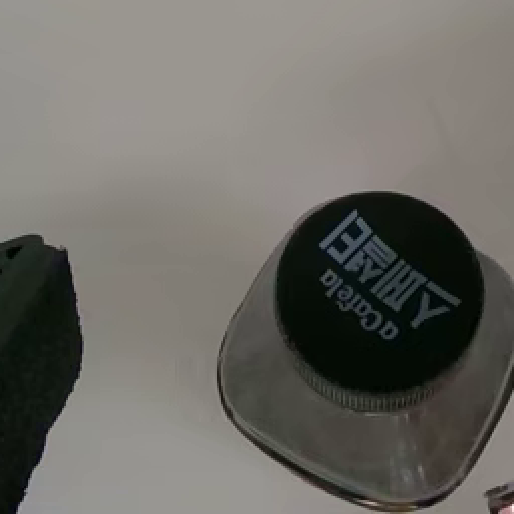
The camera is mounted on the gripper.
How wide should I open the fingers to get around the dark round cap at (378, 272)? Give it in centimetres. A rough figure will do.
4 cm
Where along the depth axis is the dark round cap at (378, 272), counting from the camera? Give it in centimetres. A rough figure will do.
15 cm
